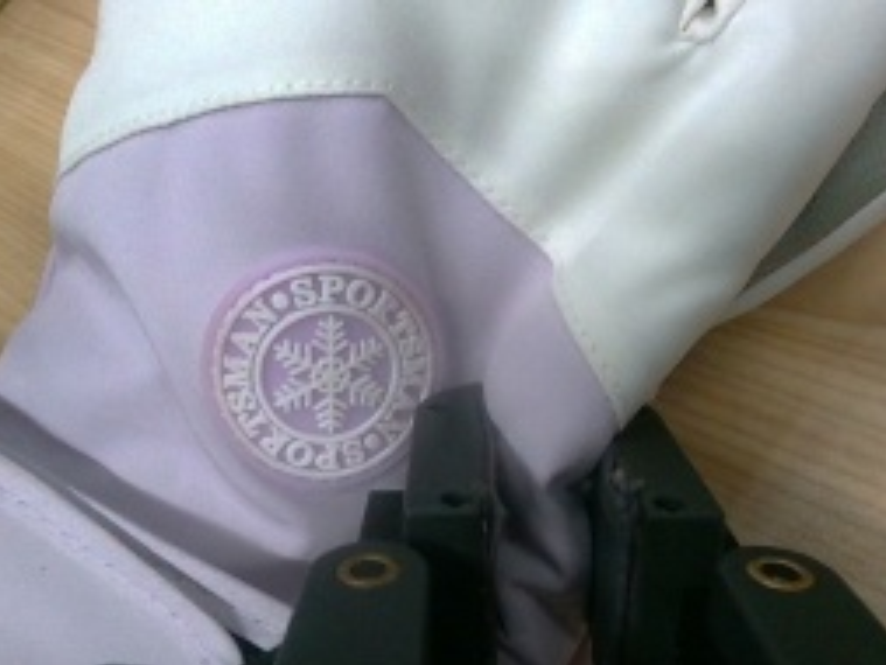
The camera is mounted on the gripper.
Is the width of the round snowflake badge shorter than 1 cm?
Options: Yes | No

No

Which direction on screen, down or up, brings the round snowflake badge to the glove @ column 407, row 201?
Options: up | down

up

